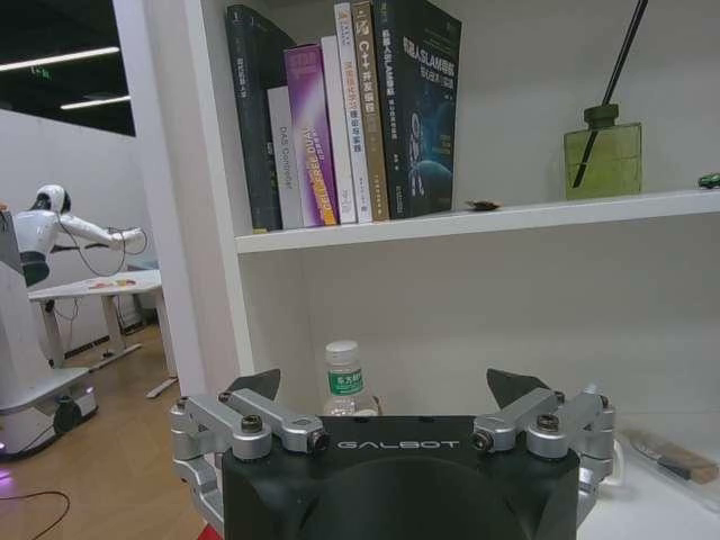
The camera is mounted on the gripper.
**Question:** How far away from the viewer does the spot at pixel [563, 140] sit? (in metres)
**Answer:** 0.619 m.

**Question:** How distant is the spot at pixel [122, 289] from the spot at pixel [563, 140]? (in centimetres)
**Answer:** 301.5 cm.

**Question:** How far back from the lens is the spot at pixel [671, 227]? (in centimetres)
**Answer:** 61.8 cm.

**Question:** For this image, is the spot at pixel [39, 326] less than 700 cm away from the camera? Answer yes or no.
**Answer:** Yes.

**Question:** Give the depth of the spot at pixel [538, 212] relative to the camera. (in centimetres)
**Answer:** 42.3 cm.

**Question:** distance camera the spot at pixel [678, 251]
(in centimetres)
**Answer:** 62.2 cm.

